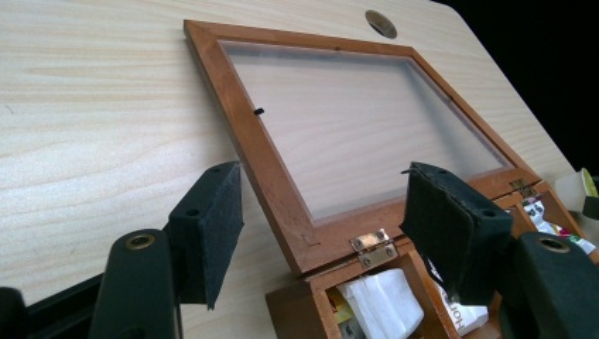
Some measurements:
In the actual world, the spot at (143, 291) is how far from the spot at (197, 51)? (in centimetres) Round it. 18 centimeters
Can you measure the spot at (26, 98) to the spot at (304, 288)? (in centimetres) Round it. 17 centimeters
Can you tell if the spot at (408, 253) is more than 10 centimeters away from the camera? yes
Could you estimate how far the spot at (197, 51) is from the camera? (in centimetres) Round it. 20 centimeters
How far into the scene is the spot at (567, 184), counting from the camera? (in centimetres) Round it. 37 centimeters
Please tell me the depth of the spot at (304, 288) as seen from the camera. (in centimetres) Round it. 13 centimeters
